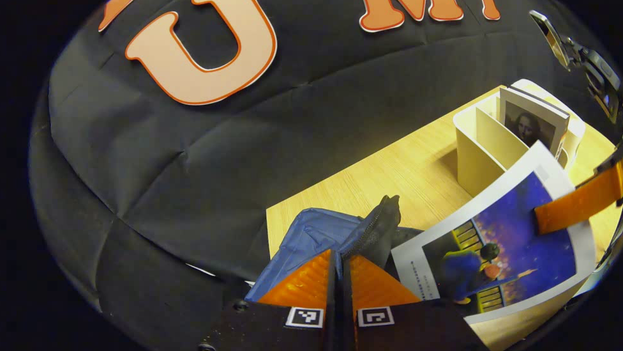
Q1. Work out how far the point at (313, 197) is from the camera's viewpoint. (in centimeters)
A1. I'd say 62.9 cm.

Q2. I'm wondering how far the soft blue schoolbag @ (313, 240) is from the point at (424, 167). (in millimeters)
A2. Around 369 mm.

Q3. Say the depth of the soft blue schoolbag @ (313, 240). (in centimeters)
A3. Roughly 37.8 cm.

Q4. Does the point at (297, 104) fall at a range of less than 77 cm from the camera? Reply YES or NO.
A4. YES

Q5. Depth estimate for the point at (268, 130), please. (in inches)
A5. Its depth is about 18.9 in.

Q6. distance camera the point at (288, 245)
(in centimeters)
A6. The depth is 39.8 cm.

